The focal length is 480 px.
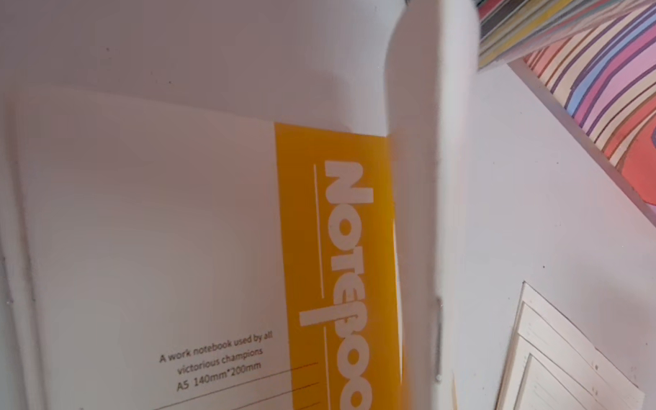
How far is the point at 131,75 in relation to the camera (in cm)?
19.3

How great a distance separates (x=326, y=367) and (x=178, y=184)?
0.098 metres

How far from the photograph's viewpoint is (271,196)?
22.1 cm

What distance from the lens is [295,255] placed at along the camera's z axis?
22.3cm

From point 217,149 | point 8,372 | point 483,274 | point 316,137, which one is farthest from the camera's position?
point 483,274

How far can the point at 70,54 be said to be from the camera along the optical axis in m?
0.183

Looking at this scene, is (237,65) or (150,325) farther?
(237,65)

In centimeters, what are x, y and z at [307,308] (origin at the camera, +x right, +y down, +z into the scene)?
(-0.8, 4.5, 22.3)

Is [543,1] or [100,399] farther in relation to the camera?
[543,1]

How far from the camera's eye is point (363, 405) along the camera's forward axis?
0.767ft

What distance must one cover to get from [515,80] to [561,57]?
0.071 meters

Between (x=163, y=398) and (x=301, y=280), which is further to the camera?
(x=301, y=280)

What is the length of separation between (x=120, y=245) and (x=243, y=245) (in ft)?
0.147

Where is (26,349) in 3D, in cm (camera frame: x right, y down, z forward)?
(-8.9, 4.3, 16.3)

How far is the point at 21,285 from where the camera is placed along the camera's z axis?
165 mm

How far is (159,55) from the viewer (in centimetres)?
20.0

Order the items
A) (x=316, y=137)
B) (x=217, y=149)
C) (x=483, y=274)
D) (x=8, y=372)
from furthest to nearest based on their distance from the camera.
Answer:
(x=483, y=274), (x=316, y=137), (x=217, y=149), (x=8, y=372)

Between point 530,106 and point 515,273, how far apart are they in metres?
0.126

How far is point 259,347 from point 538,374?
0.779 feet

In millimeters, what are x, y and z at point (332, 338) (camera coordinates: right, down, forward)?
(3, 60, 229)

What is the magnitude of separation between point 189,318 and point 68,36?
94mm

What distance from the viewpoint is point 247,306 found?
207mm

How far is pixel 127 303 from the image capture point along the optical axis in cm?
18.1
